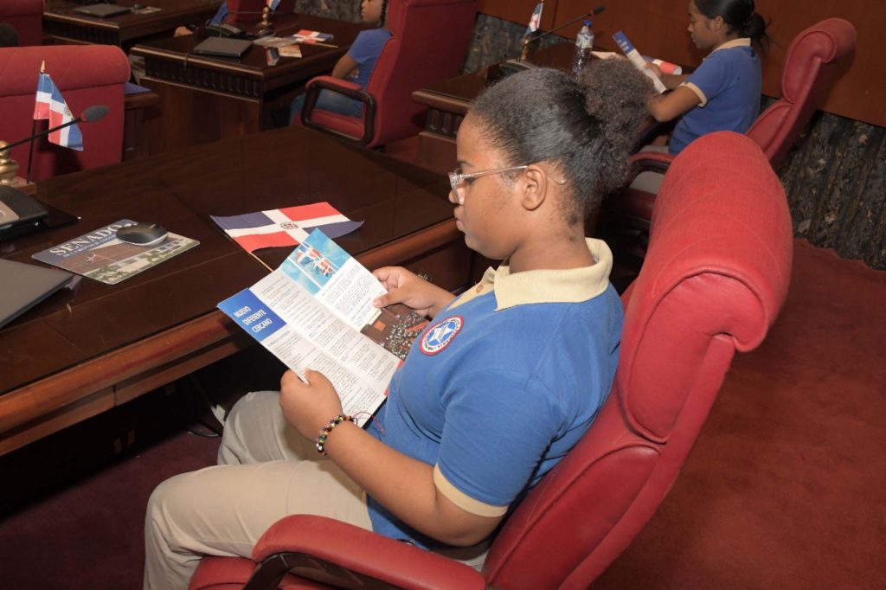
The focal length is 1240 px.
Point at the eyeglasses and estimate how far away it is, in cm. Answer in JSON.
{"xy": [475, 175], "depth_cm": 189.3}
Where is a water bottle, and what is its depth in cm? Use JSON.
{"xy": [583, 48], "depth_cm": 380.1}
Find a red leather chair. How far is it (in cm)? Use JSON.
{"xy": [642, 407], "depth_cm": 171.2}
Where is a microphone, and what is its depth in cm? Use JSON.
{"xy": [529, 40], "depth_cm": 369.6}
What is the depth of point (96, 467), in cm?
265.0
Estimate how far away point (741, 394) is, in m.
3.11
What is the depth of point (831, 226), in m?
3.97
